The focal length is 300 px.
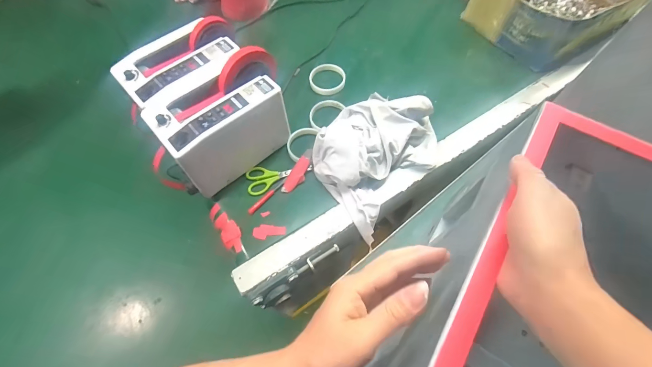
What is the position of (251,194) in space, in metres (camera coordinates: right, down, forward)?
(-0.144, 0.022, 0.581)

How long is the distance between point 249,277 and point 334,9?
0.753m

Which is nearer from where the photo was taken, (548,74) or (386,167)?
(386,167)

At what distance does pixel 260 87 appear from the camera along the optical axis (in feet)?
1.720

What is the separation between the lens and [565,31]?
63.3cm

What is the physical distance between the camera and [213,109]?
50.3 centimetres

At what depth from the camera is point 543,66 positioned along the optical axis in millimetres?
697

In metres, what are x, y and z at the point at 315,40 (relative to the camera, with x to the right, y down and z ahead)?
(-0.032, -0.422, 0.891)

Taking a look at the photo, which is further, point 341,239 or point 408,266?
point 341,239

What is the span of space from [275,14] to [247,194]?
55.2cm

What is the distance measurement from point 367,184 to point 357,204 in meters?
0.055

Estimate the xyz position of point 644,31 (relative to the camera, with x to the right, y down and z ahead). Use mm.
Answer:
(399, -191, 379)

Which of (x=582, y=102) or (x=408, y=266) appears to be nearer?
(x=408, y=266)

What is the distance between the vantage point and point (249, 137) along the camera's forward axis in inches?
21.91

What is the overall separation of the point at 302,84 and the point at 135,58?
0.332m

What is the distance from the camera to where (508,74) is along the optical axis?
735 mm

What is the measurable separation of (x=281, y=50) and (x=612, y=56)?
731mm

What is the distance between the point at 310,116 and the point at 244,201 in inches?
9.34

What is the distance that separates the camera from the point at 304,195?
1.914 feet

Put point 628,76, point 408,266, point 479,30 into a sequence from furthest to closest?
point 479,30, point 628,76, point 408,266

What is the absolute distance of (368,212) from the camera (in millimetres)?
549

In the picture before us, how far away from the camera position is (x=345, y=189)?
56.5 centimetres

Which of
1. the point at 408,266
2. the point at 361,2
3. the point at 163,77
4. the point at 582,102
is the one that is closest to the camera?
the point at 408,266
